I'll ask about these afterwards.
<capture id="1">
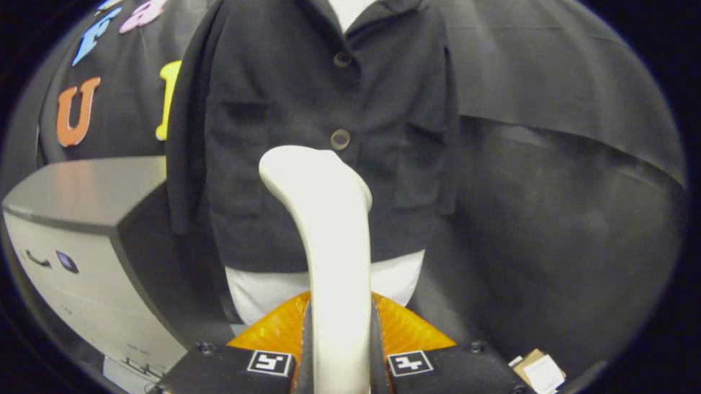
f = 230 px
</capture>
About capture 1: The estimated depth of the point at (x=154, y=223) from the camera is 23 cm.
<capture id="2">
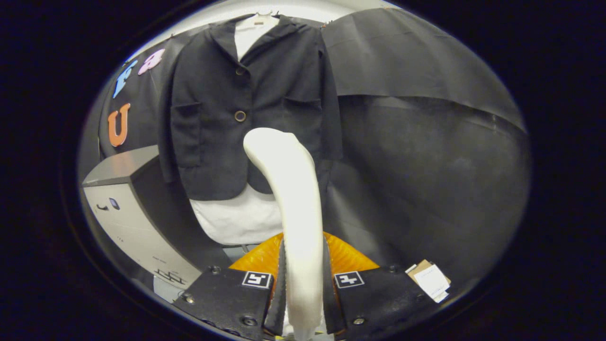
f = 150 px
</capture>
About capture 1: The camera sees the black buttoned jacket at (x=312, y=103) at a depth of 24 cm.
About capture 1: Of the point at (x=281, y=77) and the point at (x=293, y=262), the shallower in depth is the point at (x=281, y=77).
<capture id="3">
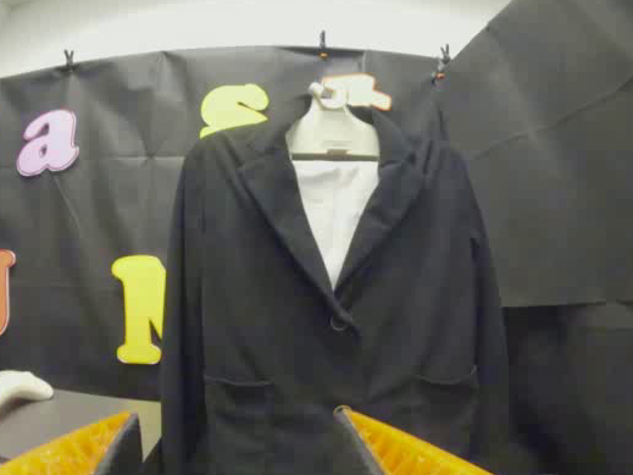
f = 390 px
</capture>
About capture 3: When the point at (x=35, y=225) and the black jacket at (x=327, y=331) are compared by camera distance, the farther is the point at (x=35, y=225).
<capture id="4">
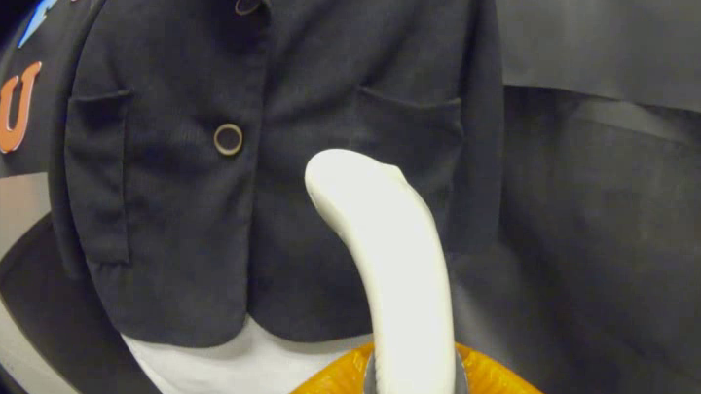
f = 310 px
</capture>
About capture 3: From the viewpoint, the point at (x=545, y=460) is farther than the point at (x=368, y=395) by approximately 13 cm.
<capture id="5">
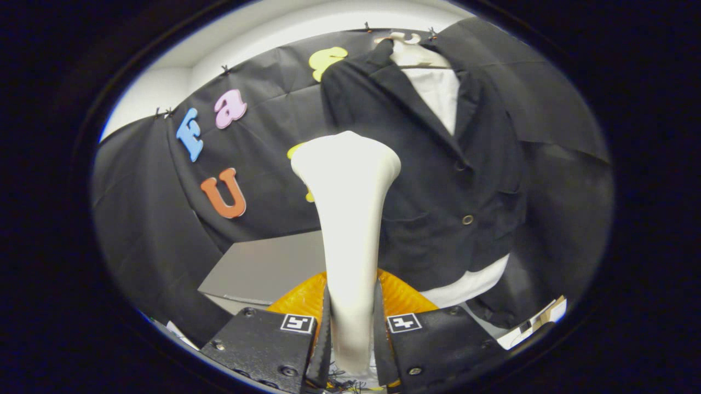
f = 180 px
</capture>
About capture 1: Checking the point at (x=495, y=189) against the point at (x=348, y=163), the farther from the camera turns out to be the point at (x=495, y=189).
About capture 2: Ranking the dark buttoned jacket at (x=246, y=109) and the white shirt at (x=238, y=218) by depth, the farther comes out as the white shirt.
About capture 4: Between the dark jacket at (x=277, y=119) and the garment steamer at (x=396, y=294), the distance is 17 cm.
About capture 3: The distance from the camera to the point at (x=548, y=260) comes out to 66 cm.
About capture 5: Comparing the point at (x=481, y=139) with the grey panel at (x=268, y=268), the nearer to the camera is the point at (x=481, y=139).
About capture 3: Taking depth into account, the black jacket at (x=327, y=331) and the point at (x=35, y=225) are 91 cm apart.
